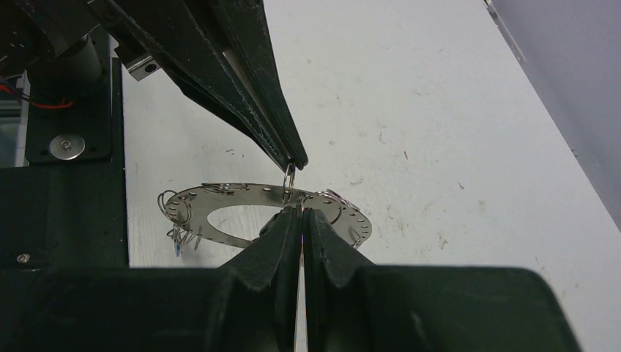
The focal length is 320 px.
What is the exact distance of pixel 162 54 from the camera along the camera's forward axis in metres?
0.141

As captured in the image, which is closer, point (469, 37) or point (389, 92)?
point (389, 92)

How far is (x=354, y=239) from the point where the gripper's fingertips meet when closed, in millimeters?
62

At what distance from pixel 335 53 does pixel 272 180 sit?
24.3cm

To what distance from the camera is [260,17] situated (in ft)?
0.393

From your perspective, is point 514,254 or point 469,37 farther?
point 469,37

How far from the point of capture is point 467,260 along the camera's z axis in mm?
401

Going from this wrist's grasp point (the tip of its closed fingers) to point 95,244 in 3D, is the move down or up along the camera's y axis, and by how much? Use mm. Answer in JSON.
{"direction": "down", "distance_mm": 44}

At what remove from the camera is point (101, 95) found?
1.119 feet

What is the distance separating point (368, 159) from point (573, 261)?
1.111ft

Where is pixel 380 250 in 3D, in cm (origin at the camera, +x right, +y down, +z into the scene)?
(8.4, 8.7, 37.0)

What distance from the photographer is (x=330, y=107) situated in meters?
0.440

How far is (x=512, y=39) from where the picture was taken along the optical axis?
67.7 centimetres

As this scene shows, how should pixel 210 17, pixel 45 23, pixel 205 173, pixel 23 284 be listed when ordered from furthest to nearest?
pixel 205 173, pixel 23 284, pixel 45 23, pixel 210 17

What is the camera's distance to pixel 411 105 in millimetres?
489

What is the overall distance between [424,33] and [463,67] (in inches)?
3.69

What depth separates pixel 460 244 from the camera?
40.8 cm

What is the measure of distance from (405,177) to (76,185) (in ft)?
1.226

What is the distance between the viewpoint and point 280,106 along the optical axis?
13.8 cm

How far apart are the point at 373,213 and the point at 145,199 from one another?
0.836ft

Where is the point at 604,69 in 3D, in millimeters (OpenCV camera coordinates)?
(514, -184, 545)

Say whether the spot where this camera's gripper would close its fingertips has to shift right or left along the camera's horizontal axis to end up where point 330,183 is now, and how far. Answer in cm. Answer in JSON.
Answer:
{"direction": "right", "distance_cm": 3.0}

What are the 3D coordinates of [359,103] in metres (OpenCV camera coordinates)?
(0.075, -0.103, 0.459)

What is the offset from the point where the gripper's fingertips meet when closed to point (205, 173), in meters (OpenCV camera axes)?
(-0.109, -0.021, 0.197)

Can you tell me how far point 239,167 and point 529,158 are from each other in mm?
472

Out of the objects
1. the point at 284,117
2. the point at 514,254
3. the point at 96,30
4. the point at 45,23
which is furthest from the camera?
the point at 514,254

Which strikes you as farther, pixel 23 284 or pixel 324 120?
pixel 324 120
